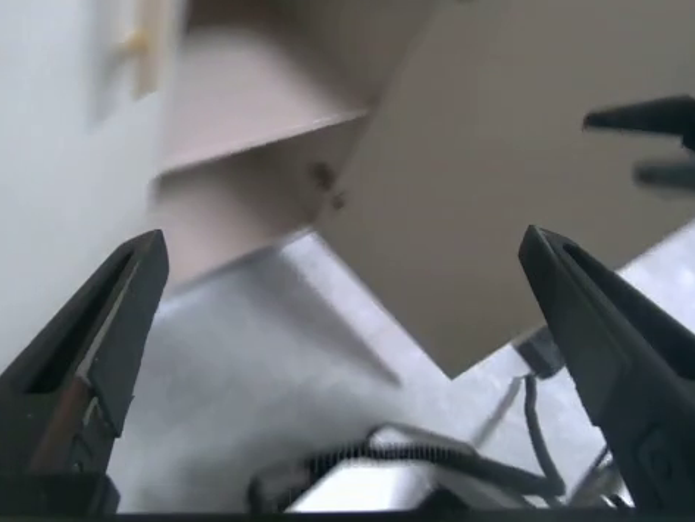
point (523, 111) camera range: 61.9 centimetres
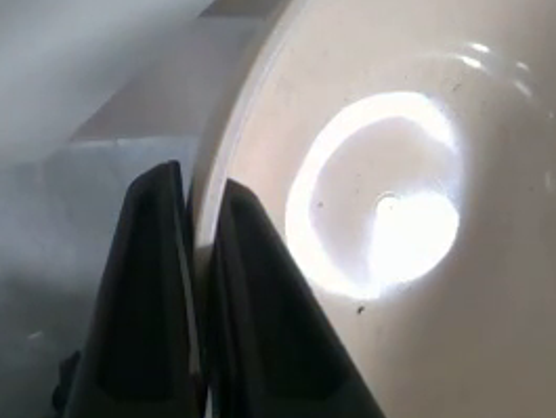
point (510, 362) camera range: 19.9 centimetres
